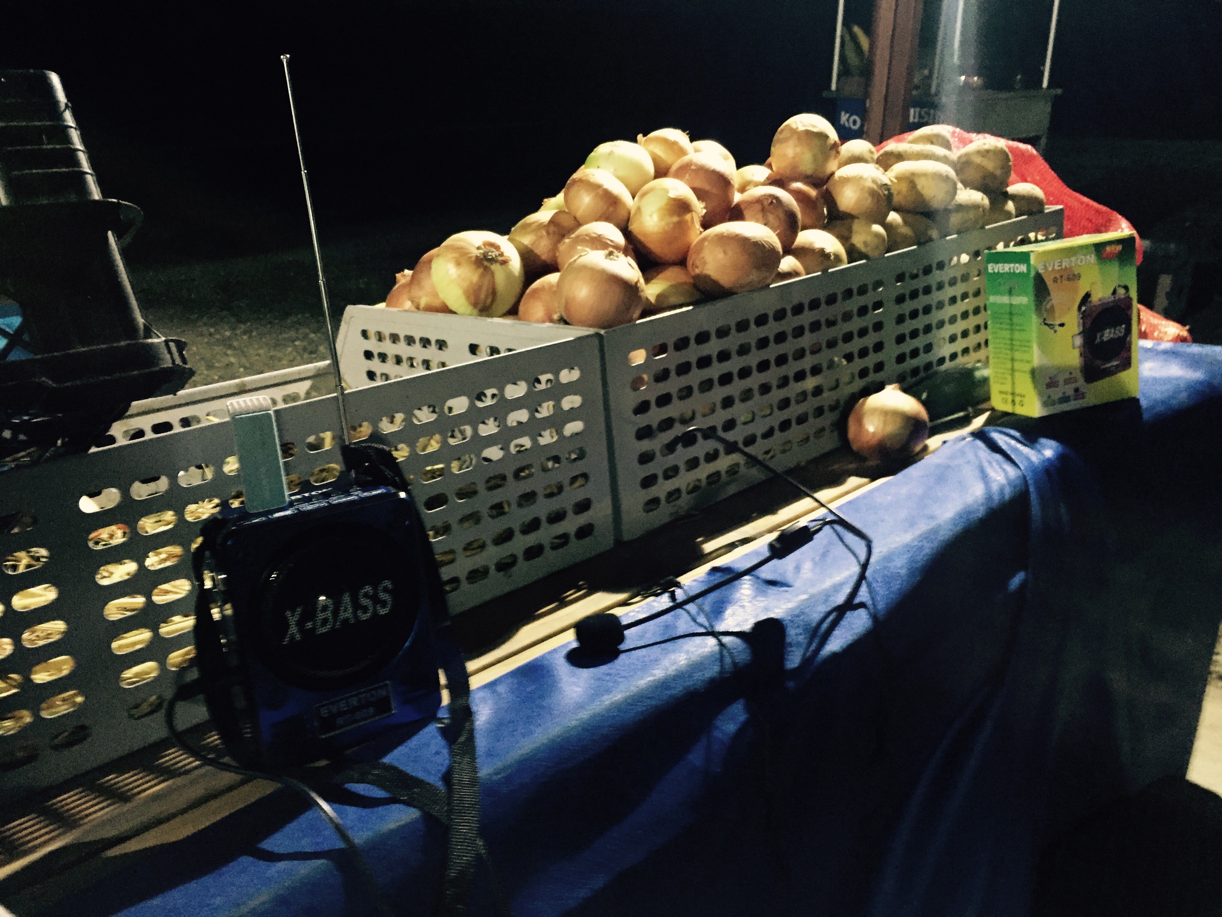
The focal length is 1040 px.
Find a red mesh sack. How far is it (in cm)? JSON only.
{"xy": [1050, 185], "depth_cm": 151.3}
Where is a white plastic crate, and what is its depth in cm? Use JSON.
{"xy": [783, 366], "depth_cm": 92.2}
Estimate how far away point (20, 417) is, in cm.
58.7
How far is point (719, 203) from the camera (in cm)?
97.8
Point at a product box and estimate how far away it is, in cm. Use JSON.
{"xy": [1063, 323], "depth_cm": 93.3}
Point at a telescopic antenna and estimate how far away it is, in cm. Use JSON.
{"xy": [320, 263], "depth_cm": 59.7}
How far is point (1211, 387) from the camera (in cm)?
107.4
